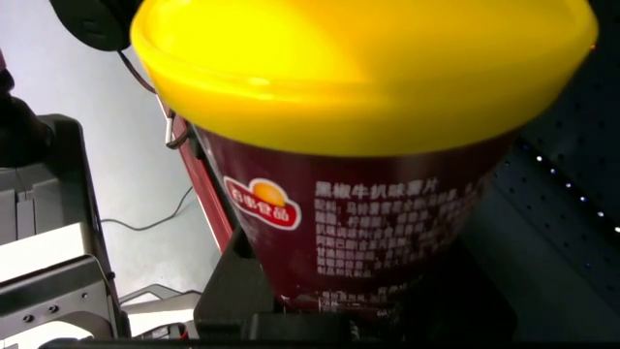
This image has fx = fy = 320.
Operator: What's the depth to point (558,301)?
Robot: I'd say 13 inches.
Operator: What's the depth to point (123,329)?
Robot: I'd say 16 inches.
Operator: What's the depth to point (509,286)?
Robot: I'd say 13 inches.
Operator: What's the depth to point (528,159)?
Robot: I'd say 14 inches.
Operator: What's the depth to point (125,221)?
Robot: I'd say 50 inches.
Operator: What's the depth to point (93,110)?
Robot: I'd say 60 inches.
